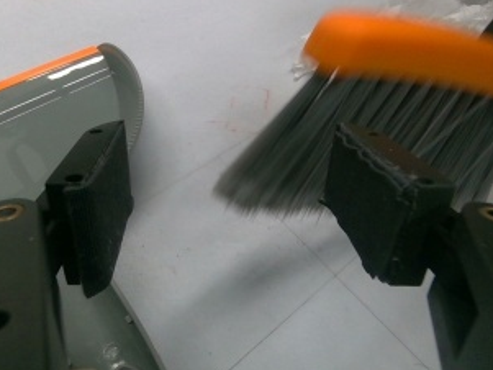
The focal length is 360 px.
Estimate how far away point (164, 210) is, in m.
0.191
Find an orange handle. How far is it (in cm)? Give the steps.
Position in the image: (362, 45)
Edges: (419, 79), (427, 22)
Apparent span = sqrt((427 - 419)^2 + (79 - 22)^2) = 58 px
True span: about 1.7 cm
Distance from the camera = focal length * true span / apparent span = 360 * 1.7 / 58 = 10.6 cm
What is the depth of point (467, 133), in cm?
13.9
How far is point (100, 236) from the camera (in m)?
0.082
